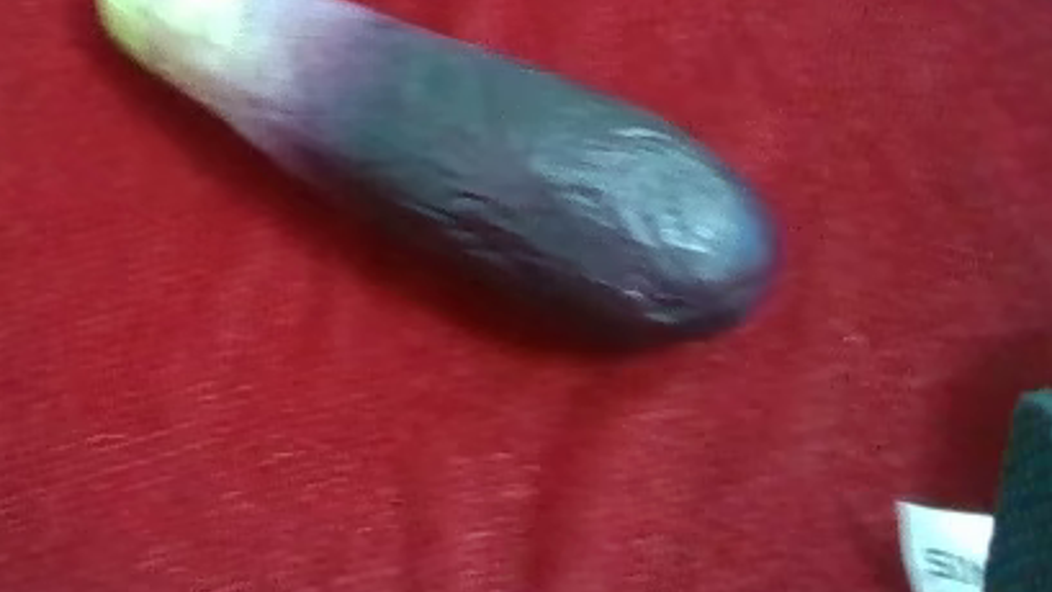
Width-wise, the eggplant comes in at 4 centimetres.
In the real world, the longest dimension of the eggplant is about 15 centimetres.
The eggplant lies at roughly 28 centimetres from the camera.
